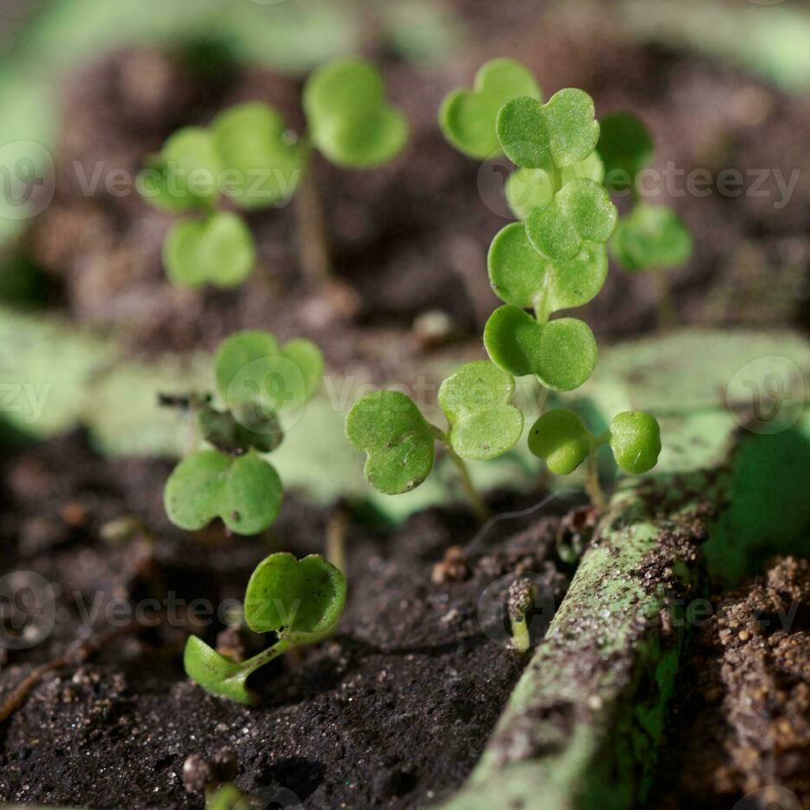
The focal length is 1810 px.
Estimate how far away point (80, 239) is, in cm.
22.3
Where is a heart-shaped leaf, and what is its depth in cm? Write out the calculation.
Position in the image: (543, 274)
Opposite edges: (489, 264), (603, 283)
Apparent span = √((603 - 489)² + (283 - 264)²) = 116 px
Physical span ≈ 1.0 cm
Distance from the camera = focal length · physical span / apparent span = 1810 · 1.0 / 116 = 15.6 cm
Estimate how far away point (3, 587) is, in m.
0.184
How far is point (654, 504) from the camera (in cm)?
16.6
